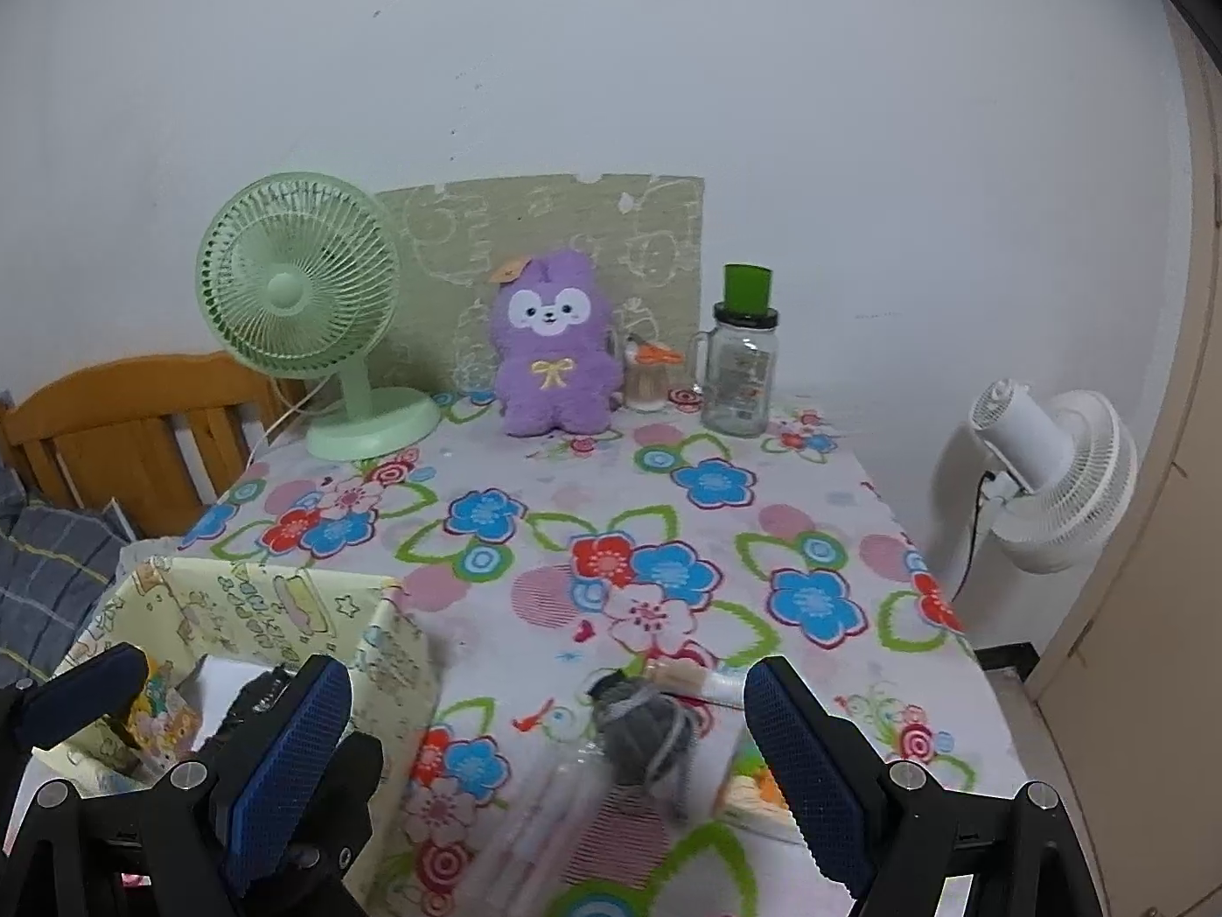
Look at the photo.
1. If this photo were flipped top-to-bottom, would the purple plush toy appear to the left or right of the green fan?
right
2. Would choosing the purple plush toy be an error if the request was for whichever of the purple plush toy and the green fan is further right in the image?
no
